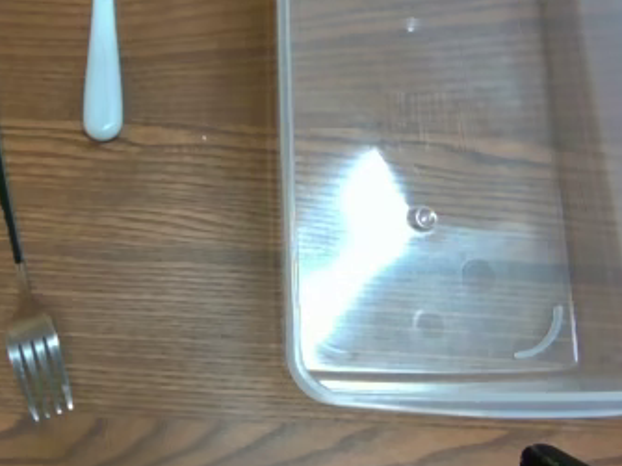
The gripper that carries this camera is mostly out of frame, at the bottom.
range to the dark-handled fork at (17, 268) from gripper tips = 9.9 inches.
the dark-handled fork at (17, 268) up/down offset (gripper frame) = Down 3.0 inches.
